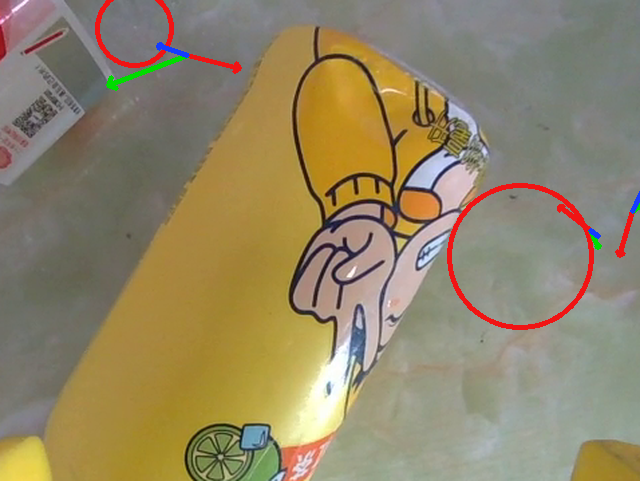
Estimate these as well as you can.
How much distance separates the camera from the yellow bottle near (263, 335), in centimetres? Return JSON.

{"value_cm": 11}

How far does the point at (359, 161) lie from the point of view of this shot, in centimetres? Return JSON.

{"value_cm": 11}

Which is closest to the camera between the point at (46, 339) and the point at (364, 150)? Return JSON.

{"value": "point at (364, 150)"}

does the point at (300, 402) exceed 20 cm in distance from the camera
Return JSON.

{"value": false}

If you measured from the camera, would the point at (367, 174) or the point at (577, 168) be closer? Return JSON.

{"value": "point at (367, 174)"}

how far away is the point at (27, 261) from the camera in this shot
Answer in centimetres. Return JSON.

{"value_cm": 17}

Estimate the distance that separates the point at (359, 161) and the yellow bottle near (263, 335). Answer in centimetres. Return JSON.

{"value_cm": 4}

